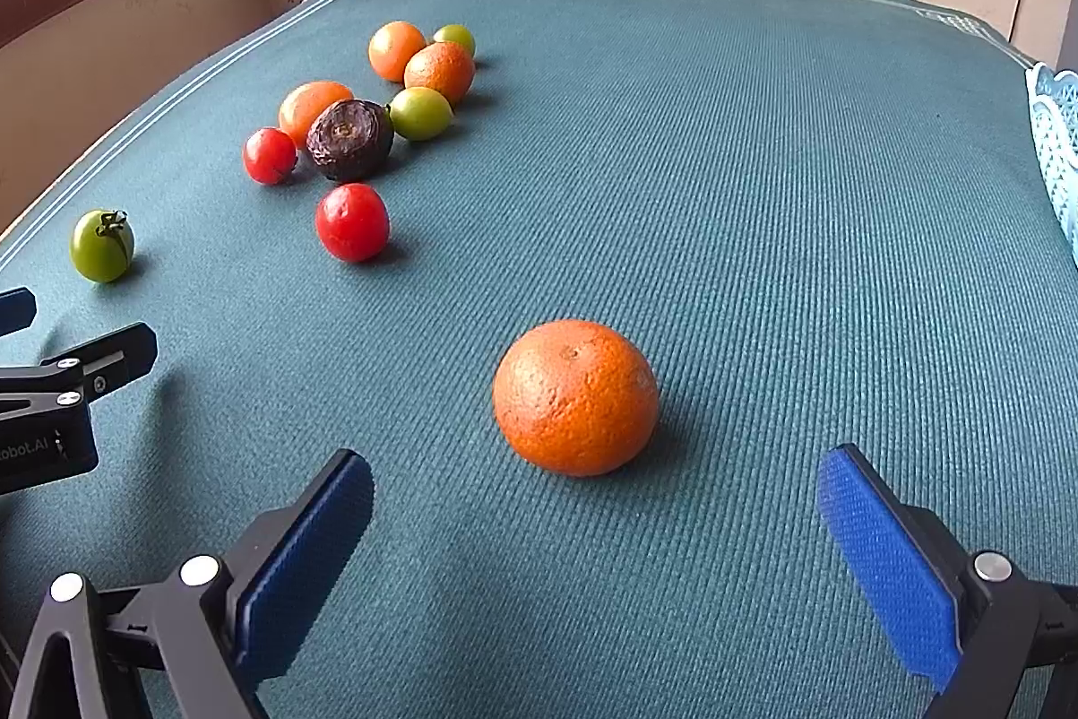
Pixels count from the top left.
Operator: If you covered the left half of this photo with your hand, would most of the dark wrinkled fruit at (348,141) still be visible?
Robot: No.
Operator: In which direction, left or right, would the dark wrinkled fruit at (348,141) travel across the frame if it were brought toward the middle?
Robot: Right.
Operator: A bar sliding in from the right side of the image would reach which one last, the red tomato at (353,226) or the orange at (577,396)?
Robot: The red tomato.
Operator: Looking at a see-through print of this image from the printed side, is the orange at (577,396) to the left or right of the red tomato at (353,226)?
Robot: Right.
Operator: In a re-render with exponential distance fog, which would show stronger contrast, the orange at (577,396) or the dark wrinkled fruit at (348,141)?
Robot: The orange.
